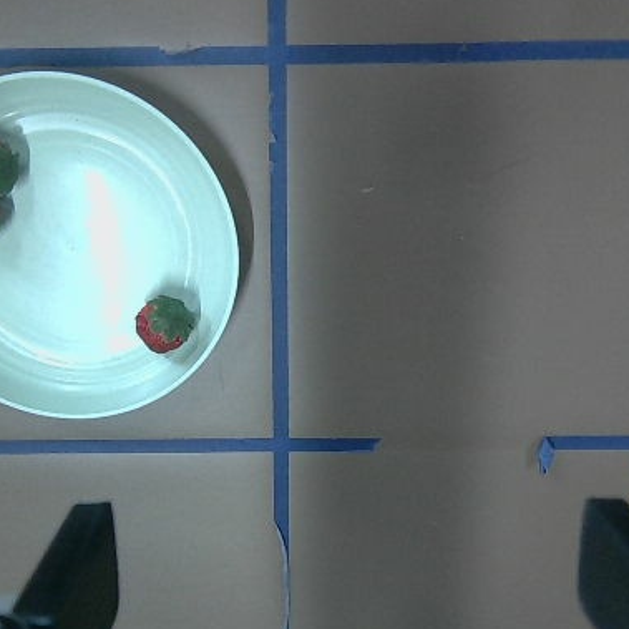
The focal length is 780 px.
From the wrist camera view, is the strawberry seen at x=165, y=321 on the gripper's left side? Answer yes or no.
yes
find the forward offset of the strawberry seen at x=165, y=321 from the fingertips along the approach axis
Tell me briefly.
Estimated 27.8 centimetres.
